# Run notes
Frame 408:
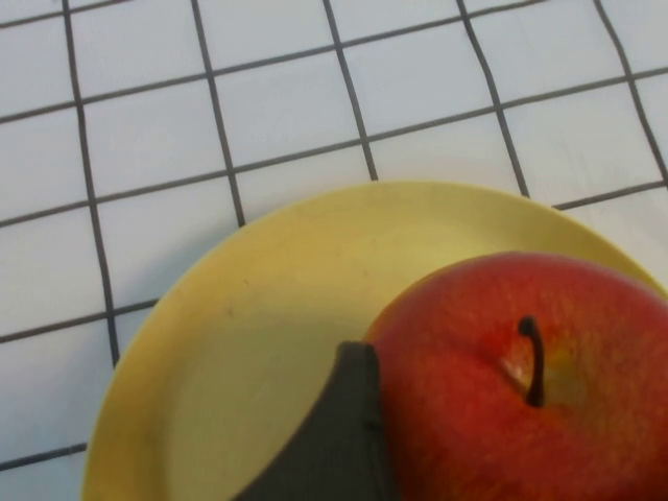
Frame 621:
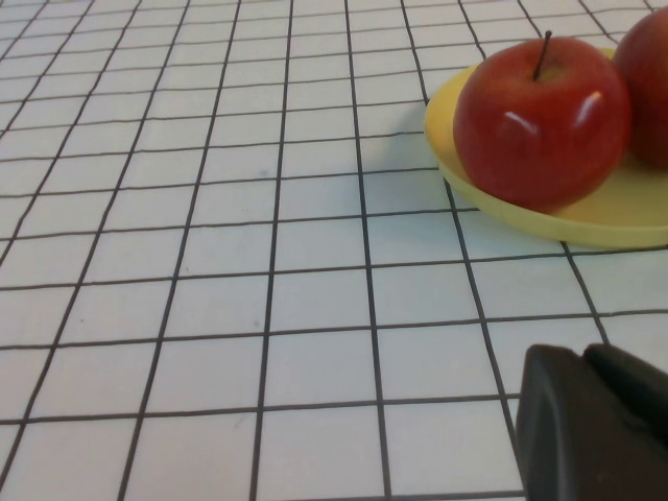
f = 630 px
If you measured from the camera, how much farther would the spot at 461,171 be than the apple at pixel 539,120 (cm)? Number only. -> 6.4
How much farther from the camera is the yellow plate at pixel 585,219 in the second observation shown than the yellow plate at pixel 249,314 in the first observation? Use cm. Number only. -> 10.9
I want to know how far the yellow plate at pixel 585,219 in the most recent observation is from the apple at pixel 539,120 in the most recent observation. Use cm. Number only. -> 6.8
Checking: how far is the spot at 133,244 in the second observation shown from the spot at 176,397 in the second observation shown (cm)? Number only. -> 10.9
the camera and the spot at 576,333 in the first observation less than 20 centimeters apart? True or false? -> true
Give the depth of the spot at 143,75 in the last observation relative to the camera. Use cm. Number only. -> 49.1
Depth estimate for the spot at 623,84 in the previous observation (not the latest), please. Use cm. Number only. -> 23.6
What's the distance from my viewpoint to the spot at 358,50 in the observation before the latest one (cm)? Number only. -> 24.6
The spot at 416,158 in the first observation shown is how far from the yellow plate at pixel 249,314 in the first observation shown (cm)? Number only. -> 8.3
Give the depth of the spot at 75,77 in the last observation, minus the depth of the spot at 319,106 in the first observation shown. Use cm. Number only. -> 25.8
